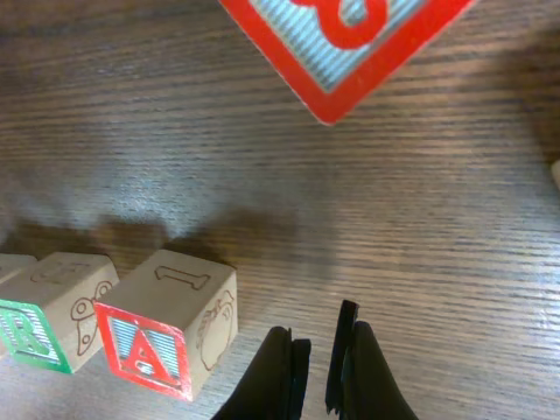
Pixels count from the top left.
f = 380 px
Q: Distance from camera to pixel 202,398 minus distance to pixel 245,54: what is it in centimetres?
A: 6.9 cm
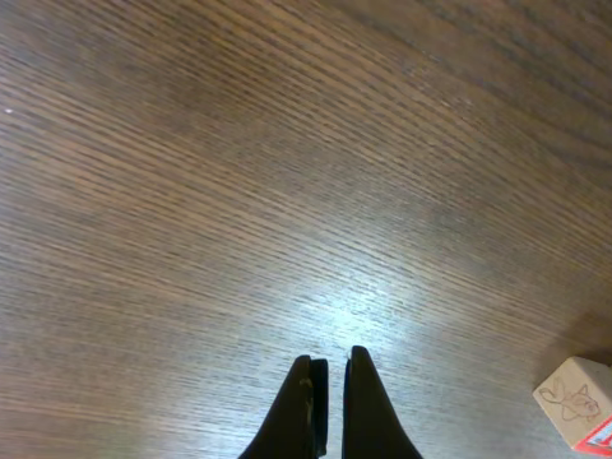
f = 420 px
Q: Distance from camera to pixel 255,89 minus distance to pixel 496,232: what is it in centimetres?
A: -3.8 cm
